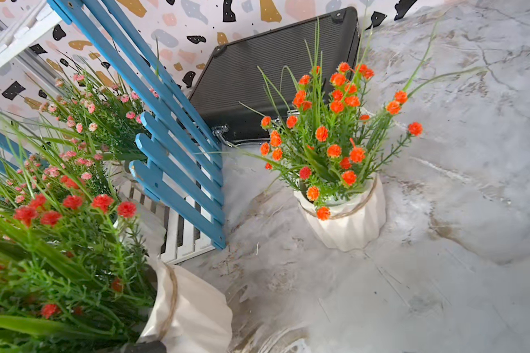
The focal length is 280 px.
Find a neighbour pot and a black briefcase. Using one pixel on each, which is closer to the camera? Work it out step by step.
Neighbour pot: at (346, 232), depth ≈ 28.1 cm
Black briefcase: at (229, 84), depth ≈ 48.6 cm
Depths: 28.1 < 48.6
Closer to the camera: neighbour pot
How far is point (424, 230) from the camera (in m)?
0.292
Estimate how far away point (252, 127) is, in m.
0.442
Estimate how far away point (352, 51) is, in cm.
42.7
